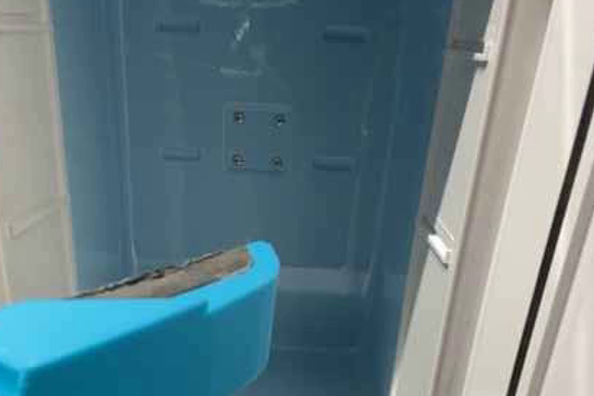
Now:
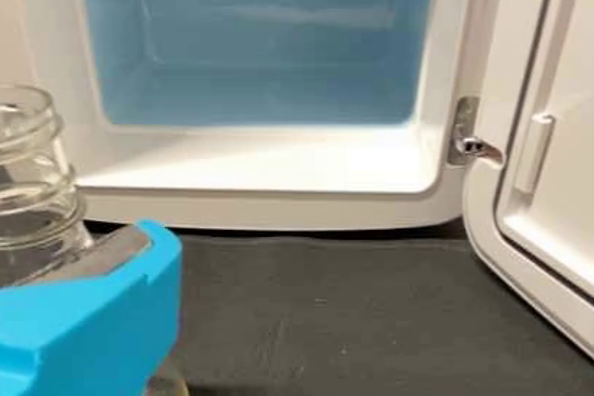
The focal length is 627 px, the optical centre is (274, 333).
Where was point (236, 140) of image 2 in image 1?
out of view
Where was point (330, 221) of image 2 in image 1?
out of view
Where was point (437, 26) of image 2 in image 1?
[404, 372]
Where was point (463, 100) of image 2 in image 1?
out of view
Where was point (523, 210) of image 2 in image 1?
out of view
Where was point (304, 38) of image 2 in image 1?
[282, 322]
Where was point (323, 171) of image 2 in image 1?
out of view
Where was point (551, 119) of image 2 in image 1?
out of view
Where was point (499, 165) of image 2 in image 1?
out of view
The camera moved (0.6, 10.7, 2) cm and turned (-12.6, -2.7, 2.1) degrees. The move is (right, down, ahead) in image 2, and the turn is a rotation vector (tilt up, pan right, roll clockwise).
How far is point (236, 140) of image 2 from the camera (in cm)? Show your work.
Same point in image 1: out of view, so can't triangulate
Depth by eye ≈ 40.3 cm
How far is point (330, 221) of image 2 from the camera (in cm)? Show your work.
Same point in image 1: out of view, so can't triangulate
Depth by eye ≈ 36.3 cm
